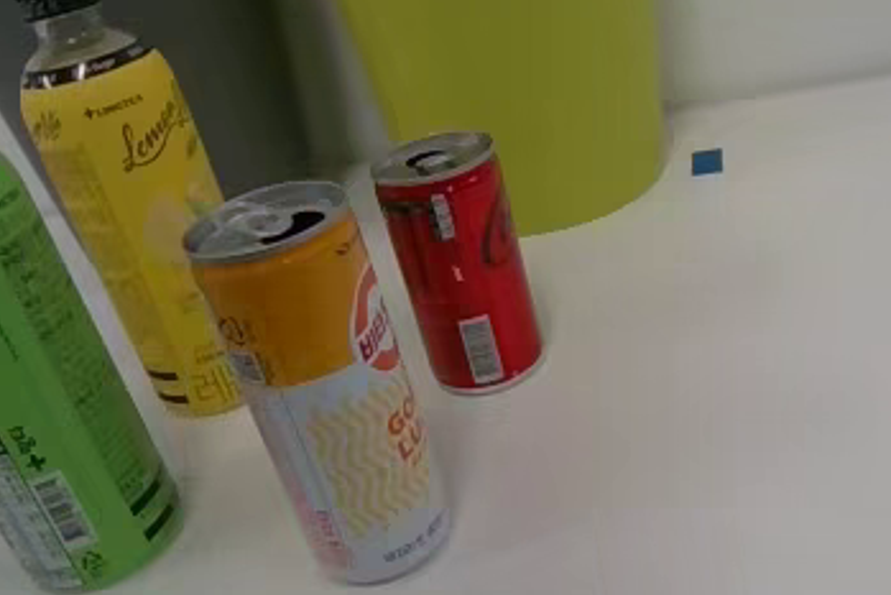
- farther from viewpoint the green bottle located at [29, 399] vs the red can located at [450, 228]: the red can
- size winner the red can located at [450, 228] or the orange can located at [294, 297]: the orange can
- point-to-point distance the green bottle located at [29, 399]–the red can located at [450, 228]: 16.4 centimetres
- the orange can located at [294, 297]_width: 4.9 centimetres
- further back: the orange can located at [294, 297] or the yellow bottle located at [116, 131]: the yellow bottle
